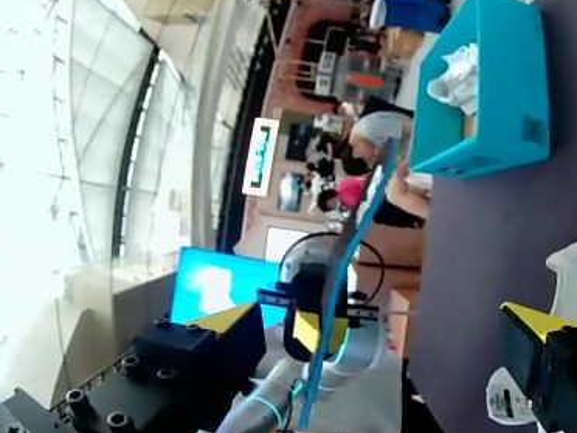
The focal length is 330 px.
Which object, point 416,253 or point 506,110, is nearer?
point 506,110

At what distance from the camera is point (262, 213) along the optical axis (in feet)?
23.144

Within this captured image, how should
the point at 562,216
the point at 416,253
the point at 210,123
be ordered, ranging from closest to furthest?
the point at 562,216, the point at 416,253, the point at 210,123

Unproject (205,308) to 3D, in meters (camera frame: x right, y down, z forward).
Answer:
(-0.451, 0.470, 1.632)

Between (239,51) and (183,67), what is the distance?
1445 mm

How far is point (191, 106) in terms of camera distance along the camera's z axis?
246.70 inches

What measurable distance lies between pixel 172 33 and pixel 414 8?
4841mm

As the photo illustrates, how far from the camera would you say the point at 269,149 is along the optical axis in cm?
708.5

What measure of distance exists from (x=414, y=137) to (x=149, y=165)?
6.071m

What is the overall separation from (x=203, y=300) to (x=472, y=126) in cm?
146.9

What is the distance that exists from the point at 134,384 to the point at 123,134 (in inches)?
249.56

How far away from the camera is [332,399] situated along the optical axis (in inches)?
38.73

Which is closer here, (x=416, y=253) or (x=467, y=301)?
(x=467, y=301)

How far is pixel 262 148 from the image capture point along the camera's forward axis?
7.108 m

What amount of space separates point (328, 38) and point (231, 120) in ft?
9.081

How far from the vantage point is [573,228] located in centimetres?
31.6

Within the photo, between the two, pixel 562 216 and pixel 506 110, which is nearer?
pixel 562 216

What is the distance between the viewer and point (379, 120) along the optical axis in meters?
1.846

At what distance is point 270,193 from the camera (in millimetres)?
7109

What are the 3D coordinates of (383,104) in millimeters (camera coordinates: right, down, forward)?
(605, -736, 1990)

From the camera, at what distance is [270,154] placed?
7.069 m

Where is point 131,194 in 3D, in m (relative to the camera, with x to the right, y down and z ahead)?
(-3.007, -0.331, 5.651)

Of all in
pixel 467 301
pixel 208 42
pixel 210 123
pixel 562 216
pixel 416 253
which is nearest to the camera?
pixel 562 216
